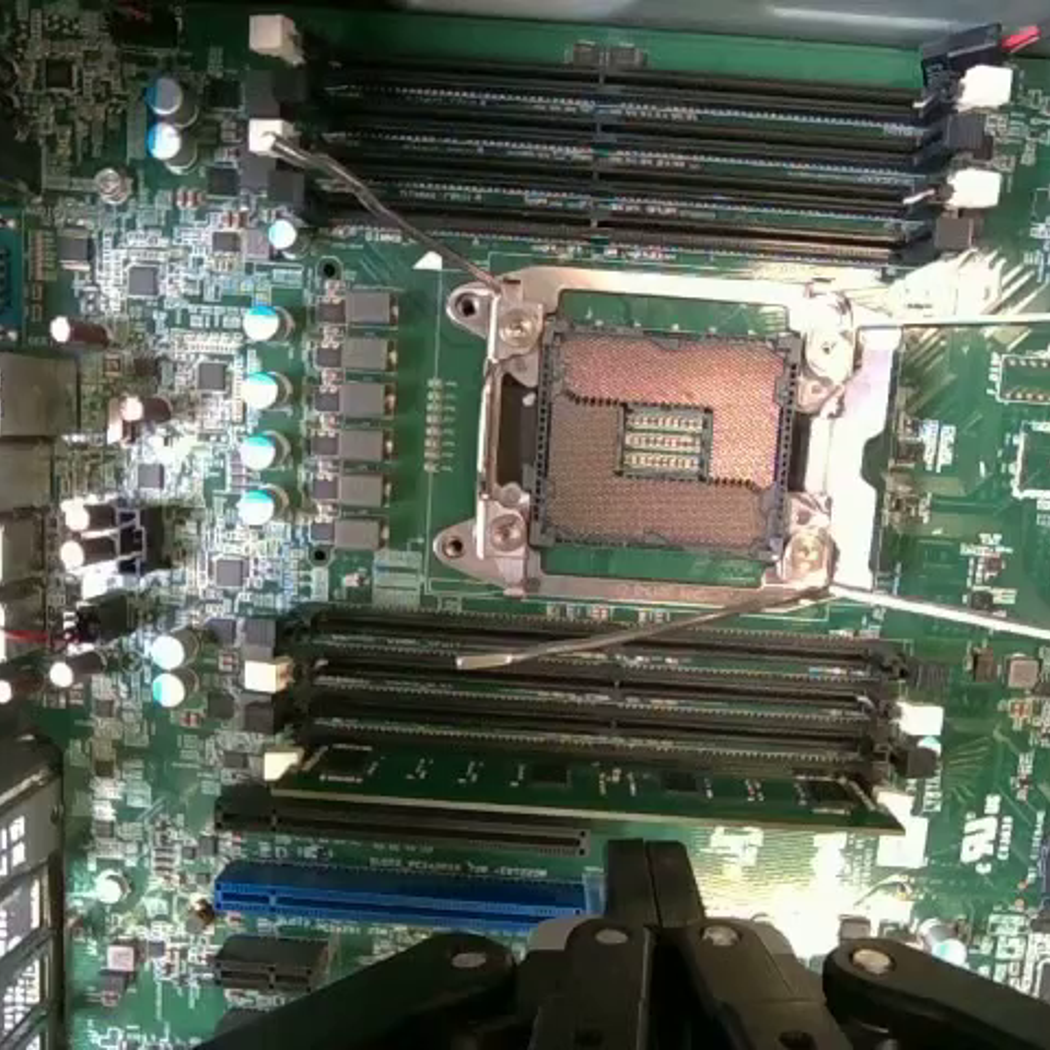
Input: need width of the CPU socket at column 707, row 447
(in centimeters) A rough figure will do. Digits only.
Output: 9
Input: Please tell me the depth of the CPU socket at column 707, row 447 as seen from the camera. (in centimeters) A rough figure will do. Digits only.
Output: 20
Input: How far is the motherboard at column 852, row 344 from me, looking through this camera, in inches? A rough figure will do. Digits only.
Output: 8
